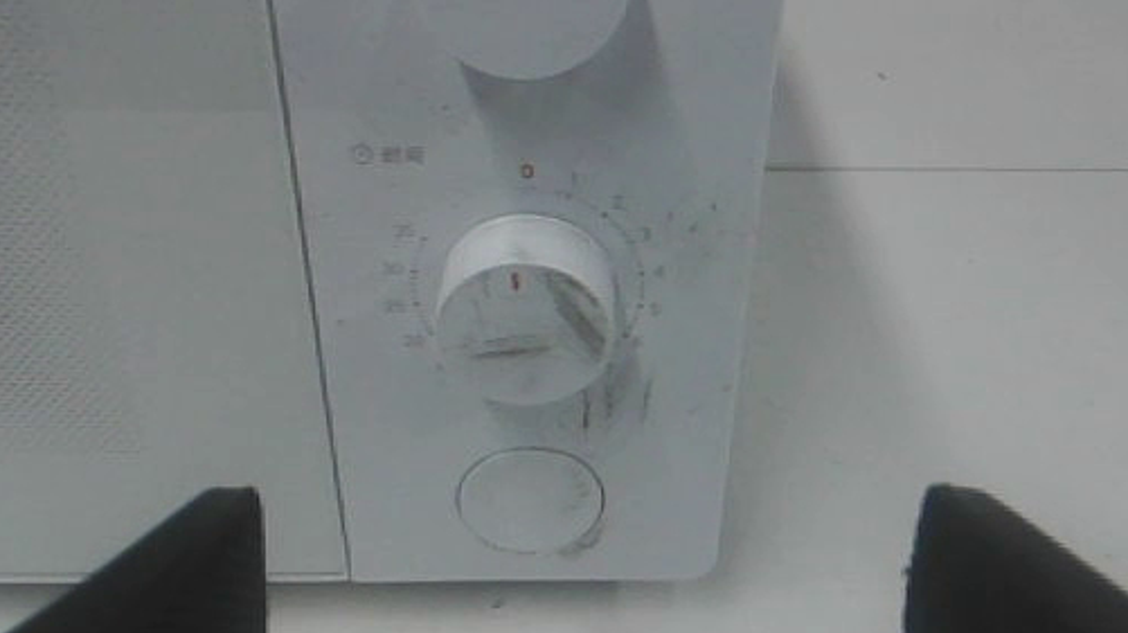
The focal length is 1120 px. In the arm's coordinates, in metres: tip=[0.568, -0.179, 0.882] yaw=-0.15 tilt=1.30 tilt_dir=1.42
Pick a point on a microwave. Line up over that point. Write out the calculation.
Microwave: pixel (323, 116)
Where the gripper would land: below the image
Error right in the image ≈ -0.050 m
Error up in the image ≈ 0.115 m
Image right, in the arm's axes = (cos(yaw), sin(yaw)) = (cos(-0.15), sin(-0.15)) = (0.989, -0.149)
Image up, in the arm's axes = (-sin(yaw), cos(yaw)) = (0.149, 0.989)
Move = error right × image right + error up × image up = -0.050 × (0.989, -0.149) + 0.115 × (0.149, 0.989) = (-0.032, 0.121) m
Target = tip + move = (0.568, -0.179) + (-0.032, 0.121) = (0.536, -0.058) m
Distance to move = √((-0.032)² + 0.121²) = 0.125 m
Lined up before the move (within 0.02 m)? 0.125 ≥ 0.02, so no
